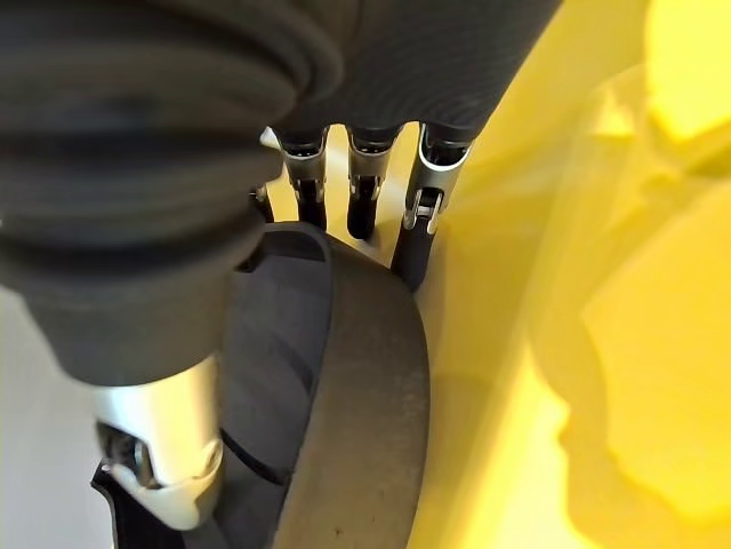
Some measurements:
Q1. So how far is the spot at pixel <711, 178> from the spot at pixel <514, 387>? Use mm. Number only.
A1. 83

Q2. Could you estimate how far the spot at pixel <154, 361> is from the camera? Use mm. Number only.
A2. 57

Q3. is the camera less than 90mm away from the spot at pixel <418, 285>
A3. no

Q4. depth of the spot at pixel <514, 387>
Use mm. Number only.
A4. 110

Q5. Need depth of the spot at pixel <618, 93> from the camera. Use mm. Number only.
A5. 122

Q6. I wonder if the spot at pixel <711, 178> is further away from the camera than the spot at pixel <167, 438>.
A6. yes

